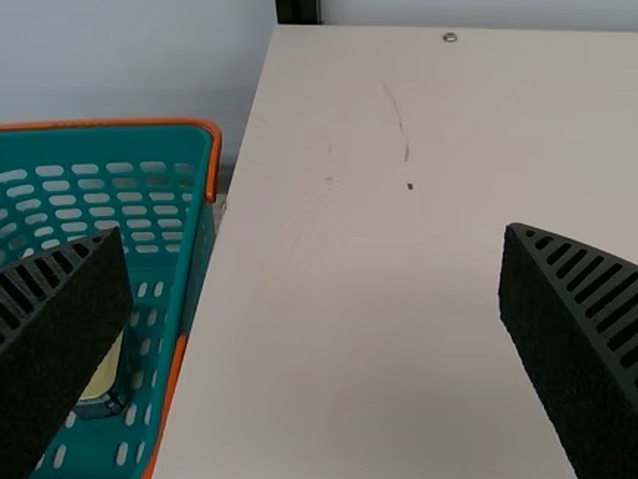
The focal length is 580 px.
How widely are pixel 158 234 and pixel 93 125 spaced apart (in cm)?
13.8

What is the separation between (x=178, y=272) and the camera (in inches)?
15.36

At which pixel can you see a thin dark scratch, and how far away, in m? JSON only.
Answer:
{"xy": [397, 110], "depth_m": 0.459}

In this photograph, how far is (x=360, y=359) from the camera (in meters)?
0.316

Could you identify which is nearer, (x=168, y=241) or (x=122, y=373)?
(x=122, y=373)

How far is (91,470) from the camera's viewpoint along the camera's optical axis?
51.2 centimetres

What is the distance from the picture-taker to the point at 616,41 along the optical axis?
51.7 cm

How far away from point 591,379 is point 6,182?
606mm

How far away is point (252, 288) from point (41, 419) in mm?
251

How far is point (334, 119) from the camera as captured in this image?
45.5 centimetres

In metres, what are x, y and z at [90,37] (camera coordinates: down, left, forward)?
(-0.226, 0.255, 0.649)

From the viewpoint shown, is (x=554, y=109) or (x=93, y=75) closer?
(x=554, y=109)

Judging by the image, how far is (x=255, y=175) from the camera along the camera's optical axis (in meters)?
0.417

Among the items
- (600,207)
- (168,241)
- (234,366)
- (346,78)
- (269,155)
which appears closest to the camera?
(234,366)

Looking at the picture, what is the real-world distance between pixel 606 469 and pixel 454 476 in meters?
0.206

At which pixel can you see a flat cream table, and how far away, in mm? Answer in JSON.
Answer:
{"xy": [352, 360], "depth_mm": 315}

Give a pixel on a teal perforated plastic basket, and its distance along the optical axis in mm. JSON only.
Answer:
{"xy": [159, 246], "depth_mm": 649}

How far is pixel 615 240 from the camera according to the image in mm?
361

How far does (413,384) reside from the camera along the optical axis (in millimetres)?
304

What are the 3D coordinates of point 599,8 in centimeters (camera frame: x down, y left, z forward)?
(-23.4, -28.2, 55.7)
